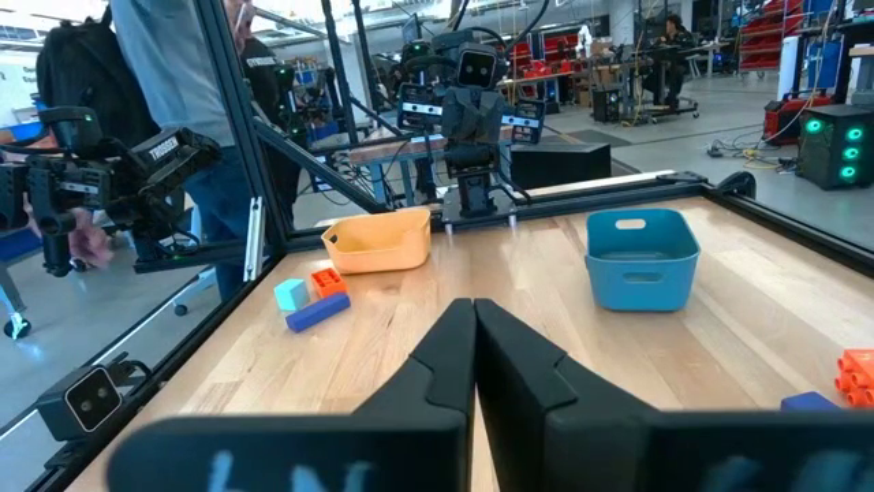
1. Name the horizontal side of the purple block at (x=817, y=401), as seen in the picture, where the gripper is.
Left.
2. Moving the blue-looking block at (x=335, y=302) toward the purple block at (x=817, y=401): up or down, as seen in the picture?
Down.
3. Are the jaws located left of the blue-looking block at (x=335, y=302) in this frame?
No.
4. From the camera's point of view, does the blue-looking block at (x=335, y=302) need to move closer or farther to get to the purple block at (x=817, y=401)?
Closer.
